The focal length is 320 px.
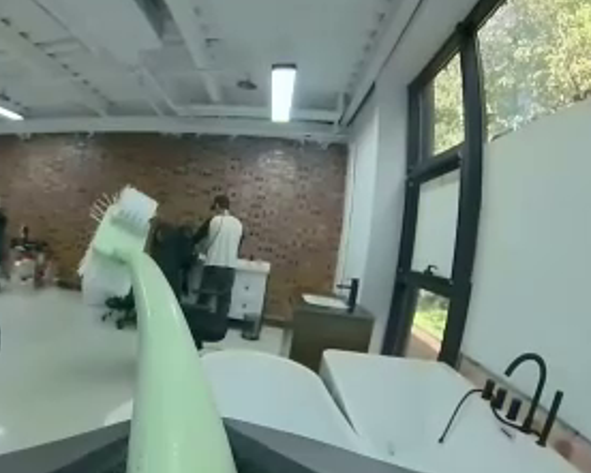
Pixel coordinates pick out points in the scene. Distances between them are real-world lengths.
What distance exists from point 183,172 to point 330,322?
404.4 centimetres

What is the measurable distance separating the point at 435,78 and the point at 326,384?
299.1 centimetres

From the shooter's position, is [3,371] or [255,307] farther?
[255,307]

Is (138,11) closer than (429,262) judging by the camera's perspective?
Yes

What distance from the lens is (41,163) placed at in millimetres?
4978

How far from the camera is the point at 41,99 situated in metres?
4.546

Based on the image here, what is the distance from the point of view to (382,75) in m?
3.555

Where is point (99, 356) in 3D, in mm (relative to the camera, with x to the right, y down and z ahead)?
(-1795, 1175, 2579)

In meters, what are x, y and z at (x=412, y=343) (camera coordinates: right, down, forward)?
(1.176, 1.022, 3.223)

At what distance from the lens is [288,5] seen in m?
2.806

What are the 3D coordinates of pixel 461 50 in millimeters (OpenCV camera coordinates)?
(1397, -1439, 2461)

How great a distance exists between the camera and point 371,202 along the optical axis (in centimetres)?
365.0

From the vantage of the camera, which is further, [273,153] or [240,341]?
[273,153]

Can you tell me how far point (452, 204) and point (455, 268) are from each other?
0.591 meters

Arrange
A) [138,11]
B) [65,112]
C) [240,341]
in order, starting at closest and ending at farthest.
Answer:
[138,11]
[240,341]
[65,112]

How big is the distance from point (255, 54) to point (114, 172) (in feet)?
10.895

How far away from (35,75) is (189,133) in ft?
9.156

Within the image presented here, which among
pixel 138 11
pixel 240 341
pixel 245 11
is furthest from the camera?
pixel 240 341

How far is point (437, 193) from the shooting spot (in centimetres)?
299.5

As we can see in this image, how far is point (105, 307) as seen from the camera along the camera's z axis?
13.895 feet

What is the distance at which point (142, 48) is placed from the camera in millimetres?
2802

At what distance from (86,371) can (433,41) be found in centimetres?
418.7

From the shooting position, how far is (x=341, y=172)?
216.39 inches
